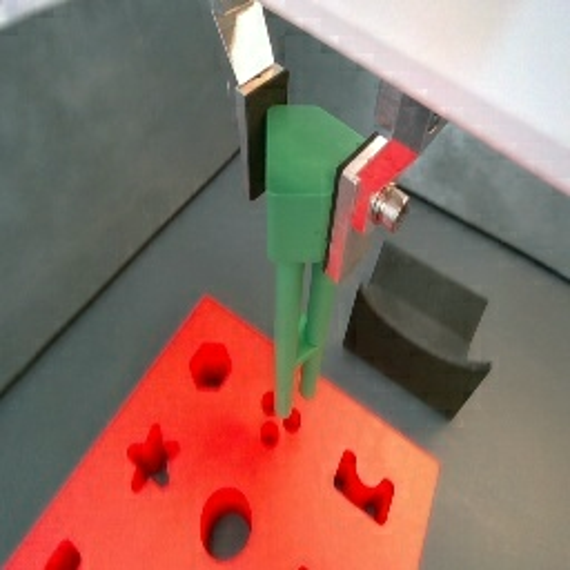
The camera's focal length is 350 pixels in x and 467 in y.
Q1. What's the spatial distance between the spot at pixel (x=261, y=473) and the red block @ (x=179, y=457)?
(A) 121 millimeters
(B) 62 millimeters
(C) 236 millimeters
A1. (B)

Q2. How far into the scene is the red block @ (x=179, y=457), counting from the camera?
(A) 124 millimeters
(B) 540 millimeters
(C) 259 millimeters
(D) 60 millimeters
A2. (C)

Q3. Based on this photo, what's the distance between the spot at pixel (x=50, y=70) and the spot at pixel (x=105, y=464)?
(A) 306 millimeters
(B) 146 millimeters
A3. (A)

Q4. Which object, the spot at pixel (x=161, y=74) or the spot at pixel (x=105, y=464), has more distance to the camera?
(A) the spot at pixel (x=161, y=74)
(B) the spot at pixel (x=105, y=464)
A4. (A)

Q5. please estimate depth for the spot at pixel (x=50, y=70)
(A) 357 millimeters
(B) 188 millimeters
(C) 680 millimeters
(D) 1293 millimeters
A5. (A)

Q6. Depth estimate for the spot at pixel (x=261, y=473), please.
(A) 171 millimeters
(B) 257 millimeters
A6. (B)

